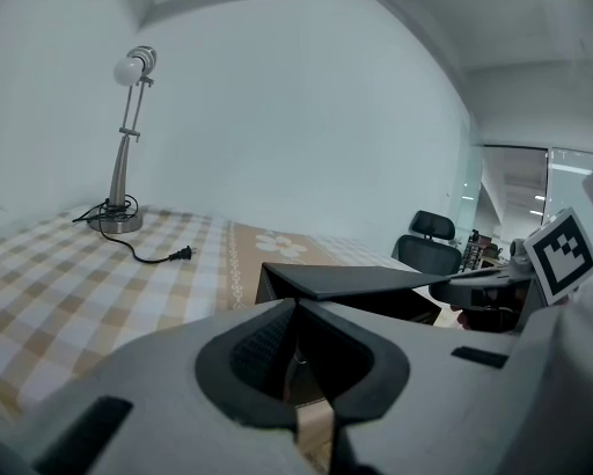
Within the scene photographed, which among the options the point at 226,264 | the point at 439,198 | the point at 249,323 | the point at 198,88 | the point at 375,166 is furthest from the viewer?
the point at 439,198

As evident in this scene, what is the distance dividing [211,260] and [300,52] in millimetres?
871

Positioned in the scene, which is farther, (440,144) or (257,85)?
(440,144)

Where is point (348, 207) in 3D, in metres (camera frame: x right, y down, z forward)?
(0.260, -0.146, 0.847)

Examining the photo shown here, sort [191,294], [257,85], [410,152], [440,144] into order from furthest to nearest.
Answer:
[440,144], [410,152], [257,85], [191,294]

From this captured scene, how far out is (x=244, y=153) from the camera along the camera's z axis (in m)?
0.583

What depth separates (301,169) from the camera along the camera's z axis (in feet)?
2.260

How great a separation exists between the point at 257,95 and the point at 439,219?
1423 millimetres

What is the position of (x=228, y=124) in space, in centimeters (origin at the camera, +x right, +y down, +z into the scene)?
(-24.7, -40.3, 52.4)

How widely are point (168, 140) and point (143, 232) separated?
1.115 feet

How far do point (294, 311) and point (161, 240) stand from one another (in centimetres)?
42.4

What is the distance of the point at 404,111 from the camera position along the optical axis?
2.655 ft

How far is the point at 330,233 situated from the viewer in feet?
2.801

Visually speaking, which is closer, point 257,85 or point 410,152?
point 257,85

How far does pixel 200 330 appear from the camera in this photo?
67 millimetres

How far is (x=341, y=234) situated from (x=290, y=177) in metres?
0.398

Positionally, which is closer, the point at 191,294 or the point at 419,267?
the point at 191,294

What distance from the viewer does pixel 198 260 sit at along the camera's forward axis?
1.129 feet

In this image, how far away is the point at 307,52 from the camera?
51.0 cm

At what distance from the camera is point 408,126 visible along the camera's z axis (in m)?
0.854

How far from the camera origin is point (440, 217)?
3.623 ft

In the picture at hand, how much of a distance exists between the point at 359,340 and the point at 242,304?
233 mm

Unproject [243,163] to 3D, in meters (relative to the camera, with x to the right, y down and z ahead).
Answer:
(-0.197, -0.271, 0.594)
